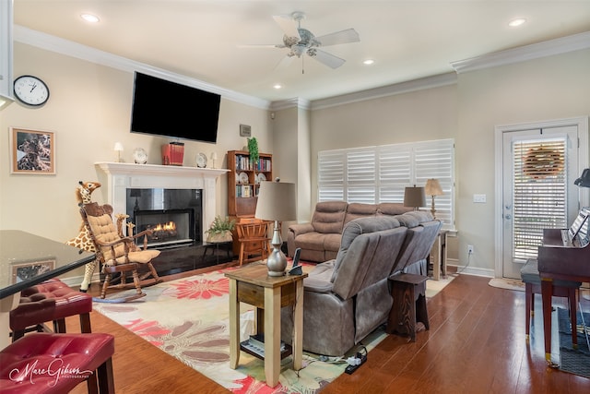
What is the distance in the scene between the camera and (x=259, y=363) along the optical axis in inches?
94.3

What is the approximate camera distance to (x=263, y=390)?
204cm

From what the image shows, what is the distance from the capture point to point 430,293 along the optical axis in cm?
400

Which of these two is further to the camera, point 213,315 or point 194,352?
point 213,315

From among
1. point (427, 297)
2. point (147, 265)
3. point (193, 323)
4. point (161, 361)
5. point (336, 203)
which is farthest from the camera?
point (336, 203)

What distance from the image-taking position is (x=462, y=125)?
16.0 feet

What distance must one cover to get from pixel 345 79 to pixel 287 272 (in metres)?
4.16

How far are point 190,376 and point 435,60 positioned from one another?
15.6 feet

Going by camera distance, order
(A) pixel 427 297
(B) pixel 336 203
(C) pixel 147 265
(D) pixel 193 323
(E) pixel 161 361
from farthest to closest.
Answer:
(B) pixel 336 203, (C) pixel 147 265, (A) pixel 427 297, (D) pixel 193 323, (E) pixel 161 361

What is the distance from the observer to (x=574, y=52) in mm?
4074

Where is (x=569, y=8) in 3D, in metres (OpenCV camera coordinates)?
(2.72, -1.87, 3.36)

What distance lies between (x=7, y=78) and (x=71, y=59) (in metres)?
3.22

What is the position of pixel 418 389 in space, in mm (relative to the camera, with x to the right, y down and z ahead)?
(754, 1172, 2061)

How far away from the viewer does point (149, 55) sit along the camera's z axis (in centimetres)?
451

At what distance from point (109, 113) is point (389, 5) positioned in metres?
3.76

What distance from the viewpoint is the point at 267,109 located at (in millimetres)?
6973

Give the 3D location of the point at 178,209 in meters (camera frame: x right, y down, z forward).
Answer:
(-1.87, 0.21, 5.43)

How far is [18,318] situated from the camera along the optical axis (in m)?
1.71

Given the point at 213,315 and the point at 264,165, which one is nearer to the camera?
the point at 213,315

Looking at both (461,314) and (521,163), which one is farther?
(521,163)

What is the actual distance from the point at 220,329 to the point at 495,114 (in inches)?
173

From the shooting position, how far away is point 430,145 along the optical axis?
5516 mm

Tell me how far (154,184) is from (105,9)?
234 centimetres
